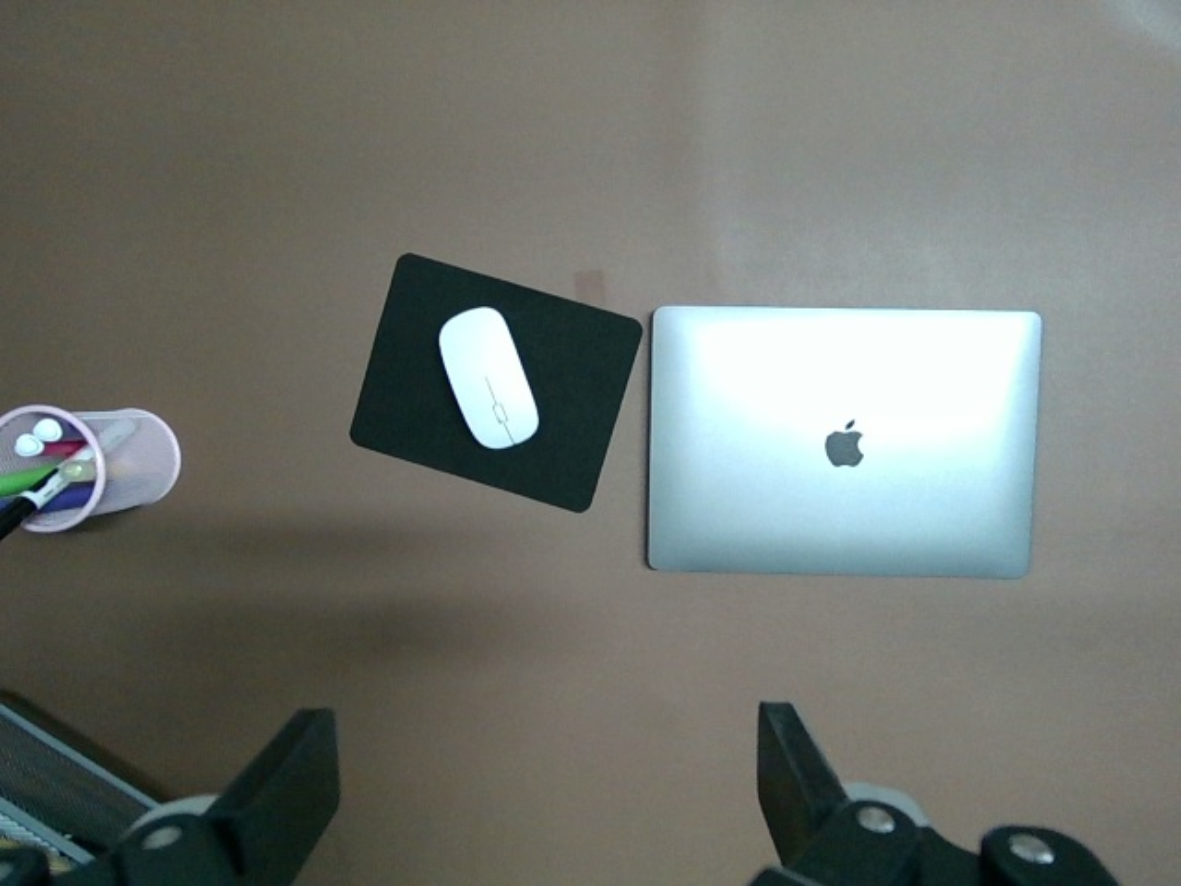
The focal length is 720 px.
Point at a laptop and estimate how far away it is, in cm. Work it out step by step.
Location: (831, 442)
Endpoints: (650, 437), (1033, 444)
Size in the image = sqrt((1033 - 650)**2 + (444 - 437)**2) = 383 px
True size ~ 30.3 cm
Distance from the camera = focal length * true size / size in the image = 720 * 30.3 / 383 = 57.0 cm
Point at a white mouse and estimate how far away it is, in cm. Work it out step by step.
Location: (482, 360)
Endpoints: (464, 313), (511, 445)
Size in the image = sqrt((511 - 464)**2 + (445 - 313)**2) = 140 px
True size ~ 11.0 cm
Distance from the camera = focal length * true size / size in the image = 720 * 11.0 / 140 = 56.6 cm
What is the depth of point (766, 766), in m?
0.14
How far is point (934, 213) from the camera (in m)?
0.56
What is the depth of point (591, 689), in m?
0.59
